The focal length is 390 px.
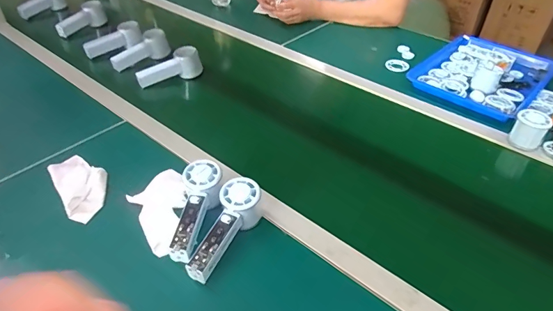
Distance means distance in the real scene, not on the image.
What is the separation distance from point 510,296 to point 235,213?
95.3 cm

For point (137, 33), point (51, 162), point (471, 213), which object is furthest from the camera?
point (471, 213)

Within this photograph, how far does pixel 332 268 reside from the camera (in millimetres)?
545

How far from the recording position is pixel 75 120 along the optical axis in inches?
46.72

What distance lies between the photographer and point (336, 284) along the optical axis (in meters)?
0.544

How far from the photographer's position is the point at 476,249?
3.807ft

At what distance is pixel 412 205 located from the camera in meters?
1.218

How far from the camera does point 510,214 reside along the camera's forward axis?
3.691 feet

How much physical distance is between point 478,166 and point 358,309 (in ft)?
2.595

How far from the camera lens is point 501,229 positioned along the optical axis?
1.131m

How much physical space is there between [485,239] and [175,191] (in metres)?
0.963

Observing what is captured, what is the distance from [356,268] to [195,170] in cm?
27.3

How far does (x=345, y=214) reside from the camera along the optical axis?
49.26 inches

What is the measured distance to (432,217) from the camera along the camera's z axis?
1.205 metres

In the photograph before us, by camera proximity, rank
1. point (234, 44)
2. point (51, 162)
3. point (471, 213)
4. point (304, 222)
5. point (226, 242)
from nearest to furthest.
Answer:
1. point (226, 242)
2. point (304, 222)
3. point (51, 162)
4. point (471, 213)
5. point (234, 44)

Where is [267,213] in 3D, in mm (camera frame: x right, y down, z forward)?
(-15, 89, 602)

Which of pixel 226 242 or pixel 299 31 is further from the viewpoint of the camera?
pixel 299 31

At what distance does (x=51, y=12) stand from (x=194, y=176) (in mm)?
1048

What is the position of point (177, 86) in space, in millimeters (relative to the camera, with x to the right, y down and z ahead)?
(-244, -168, 959)

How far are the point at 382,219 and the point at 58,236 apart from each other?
0.941 m

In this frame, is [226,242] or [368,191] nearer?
[226,242]

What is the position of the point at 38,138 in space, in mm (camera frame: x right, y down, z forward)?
(-710, -51, 1168)

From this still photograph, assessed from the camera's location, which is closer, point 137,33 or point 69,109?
point 137,33
